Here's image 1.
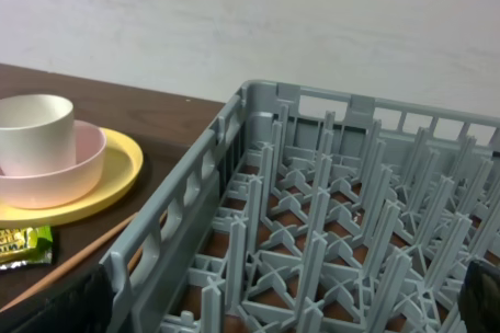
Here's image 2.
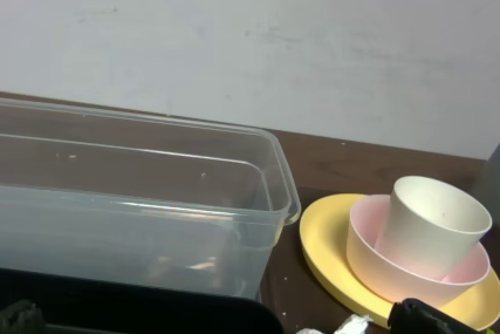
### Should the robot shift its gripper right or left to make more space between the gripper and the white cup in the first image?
right

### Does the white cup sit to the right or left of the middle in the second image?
right

